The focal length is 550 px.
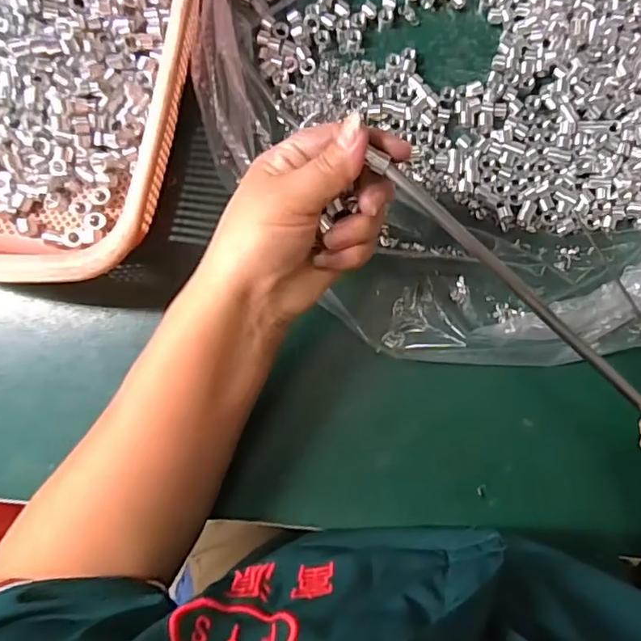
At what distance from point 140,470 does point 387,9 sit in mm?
349

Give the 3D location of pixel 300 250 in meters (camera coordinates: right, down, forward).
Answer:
(-0.007, -0.038, 0.290)

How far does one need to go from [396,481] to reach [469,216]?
0.628 ft

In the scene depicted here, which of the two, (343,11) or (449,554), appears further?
(343,11)

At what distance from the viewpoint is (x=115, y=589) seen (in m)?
0.31

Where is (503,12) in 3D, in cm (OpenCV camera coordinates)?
(14.1, -23.6, 37.8)

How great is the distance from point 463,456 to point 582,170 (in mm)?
223

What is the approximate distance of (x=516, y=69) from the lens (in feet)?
1.24

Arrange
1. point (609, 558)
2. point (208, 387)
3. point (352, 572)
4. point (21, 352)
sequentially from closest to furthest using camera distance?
point (352, 572)
point (208, 387)
point (609, 558)
point (21, 352)

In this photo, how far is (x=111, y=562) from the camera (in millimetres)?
313

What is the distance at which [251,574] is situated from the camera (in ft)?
0.84

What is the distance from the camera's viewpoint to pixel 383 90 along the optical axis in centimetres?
38.7

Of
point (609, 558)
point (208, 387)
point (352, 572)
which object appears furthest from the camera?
point (609, 558)

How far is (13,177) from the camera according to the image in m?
0.40

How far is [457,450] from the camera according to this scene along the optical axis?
1.232 ft

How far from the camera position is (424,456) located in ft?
1.23

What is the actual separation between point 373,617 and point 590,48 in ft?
1.28

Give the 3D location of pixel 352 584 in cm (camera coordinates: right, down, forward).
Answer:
(1.7, 11.1, 24.6)

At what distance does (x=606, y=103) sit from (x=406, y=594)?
1.154 ft

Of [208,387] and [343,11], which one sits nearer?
[208,387]

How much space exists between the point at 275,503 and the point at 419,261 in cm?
19.1

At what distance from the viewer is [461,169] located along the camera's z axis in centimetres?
37.9

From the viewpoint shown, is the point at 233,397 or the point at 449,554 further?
the point at 233,397
